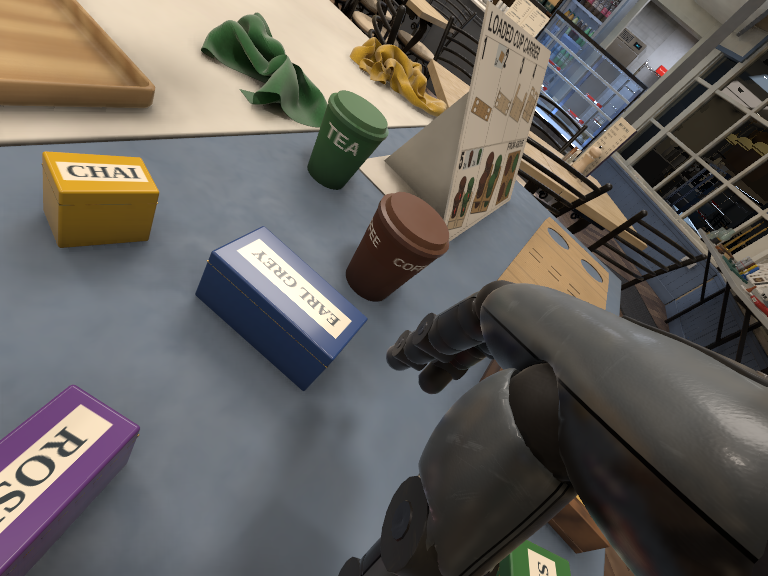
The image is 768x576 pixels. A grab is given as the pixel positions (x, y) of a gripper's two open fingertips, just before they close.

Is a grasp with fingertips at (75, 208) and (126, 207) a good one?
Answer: No

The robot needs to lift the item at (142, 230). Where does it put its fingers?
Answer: [[28, 212], [161, 204]]

